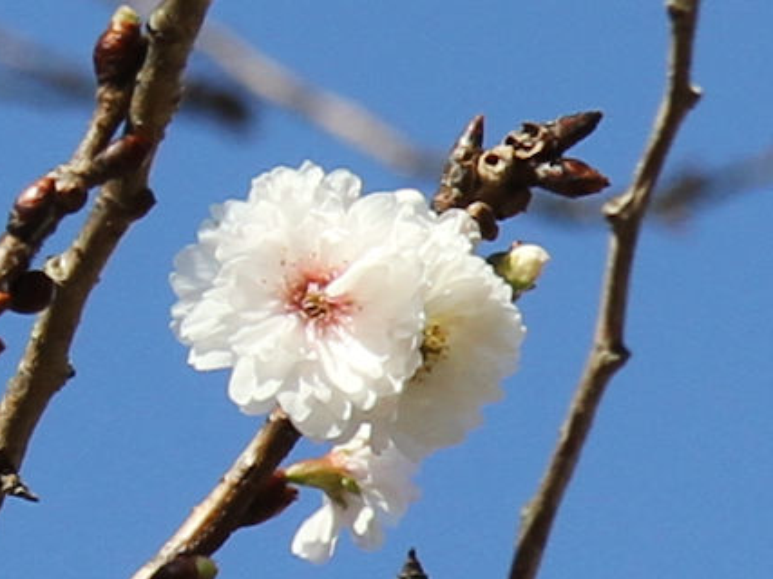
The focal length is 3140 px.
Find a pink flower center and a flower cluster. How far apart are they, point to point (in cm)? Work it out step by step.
Pink flower center: at (317, 299), depth ≈ 36.1 cm
Flower cluster: at (348, 330), depth ≈ 35.7 cm
Offset across the image ≈ 0.5 cm
Depth offset = 36.1 − 35.7 = 0.4 cm
Straight-line distance = √(offset across the image² + depth offset²) = √(0.5² + 0.4²) = 0.6 cm
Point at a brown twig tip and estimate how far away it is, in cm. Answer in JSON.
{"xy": [516, 169], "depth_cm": 34.5}
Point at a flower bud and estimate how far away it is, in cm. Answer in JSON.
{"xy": [120, 49], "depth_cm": 33.1}
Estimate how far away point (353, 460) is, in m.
0.369
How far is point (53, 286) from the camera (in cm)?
32.8
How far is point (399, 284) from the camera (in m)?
0.350
